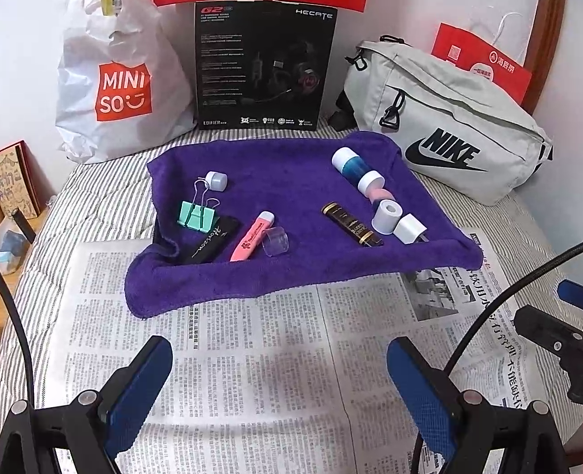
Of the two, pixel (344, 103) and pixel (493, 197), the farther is pixel (344, 103).
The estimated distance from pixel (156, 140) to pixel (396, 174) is 14.8in.
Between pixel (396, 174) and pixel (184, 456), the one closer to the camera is pixel (184, 456).
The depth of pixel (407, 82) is 14.1in.
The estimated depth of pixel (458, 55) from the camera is 14.4in.
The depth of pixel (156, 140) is 15.4in.
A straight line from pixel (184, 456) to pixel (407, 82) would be 20.6in long.
